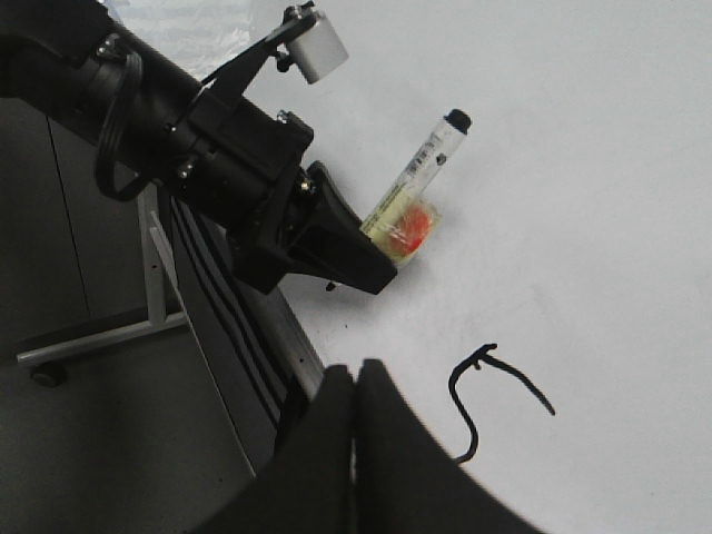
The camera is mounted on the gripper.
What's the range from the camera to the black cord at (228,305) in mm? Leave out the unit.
639
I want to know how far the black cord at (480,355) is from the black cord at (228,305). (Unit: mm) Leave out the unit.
392
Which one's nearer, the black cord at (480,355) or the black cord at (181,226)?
black cord at (480,355)
